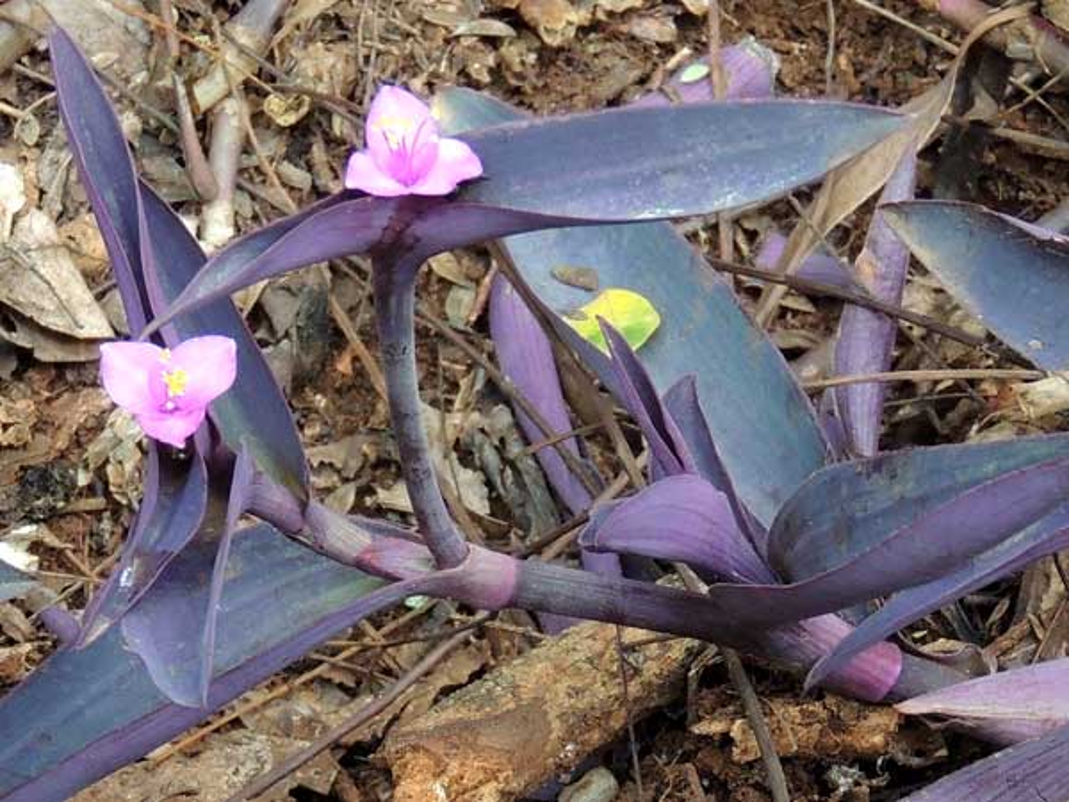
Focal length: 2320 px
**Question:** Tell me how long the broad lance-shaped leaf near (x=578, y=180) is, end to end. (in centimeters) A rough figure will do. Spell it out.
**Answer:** Thirteen centimetres.

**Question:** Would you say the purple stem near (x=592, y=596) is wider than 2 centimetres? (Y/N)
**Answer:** N.

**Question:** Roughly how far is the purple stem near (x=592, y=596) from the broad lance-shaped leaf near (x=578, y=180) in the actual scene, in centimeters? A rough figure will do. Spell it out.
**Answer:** Thirteen centimetres.

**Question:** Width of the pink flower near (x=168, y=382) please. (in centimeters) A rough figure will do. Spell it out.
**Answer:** Two centimetres.

